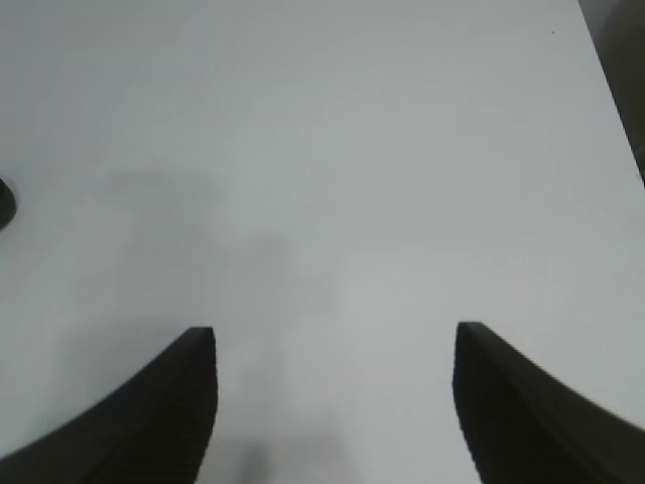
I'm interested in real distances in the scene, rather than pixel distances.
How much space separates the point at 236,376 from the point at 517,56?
1.336 ft

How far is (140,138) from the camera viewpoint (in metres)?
0.458

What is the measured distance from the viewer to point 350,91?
48.9 cm

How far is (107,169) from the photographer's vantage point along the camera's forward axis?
440 millimetres

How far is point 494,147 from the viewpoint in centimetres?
45.0

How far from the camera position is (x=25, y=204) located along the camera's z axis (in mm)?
422

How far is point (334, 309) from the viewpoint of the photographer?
372mm

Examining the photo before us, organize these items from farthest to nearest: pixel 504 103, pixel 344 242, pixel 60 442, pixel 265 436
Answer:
pixel 504 103 > pixel 344 242 > pixel 265 436 > pixel 60 442

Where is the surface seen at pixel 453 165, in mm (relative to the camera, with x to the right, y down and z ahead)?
(113, -51, 440)

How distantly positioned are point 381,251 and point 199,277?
14.2 cm

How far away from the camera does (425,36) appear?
1.733 ft

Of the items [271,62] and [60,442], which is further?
[271,62]

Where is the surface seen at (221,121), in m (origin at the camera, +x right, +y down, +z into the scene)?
(-0.094, -0.096, 0.469)

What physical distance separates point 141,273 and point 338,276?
0.151 metres

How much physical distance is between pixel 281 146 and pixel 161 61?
16.8 centimetres

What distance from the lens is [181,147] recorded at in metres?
0.453

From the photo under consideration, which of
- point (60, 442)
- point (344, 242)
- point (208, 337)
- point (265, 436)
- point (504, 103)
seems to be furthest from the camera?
point (504, 103)

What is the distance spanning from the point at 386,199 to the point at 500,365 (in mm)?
332

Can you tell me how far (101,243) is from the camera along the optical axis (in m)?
0.402

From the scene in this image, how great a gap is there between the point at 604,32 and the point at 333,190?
0.647 meters

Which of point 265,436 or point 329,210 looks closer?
point 265,436

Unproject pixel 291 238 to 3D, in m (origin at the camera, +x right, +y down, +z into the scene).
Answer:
(-0.025, 0.011, 0.403)

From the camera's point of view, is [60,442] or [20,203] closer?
[60,442]
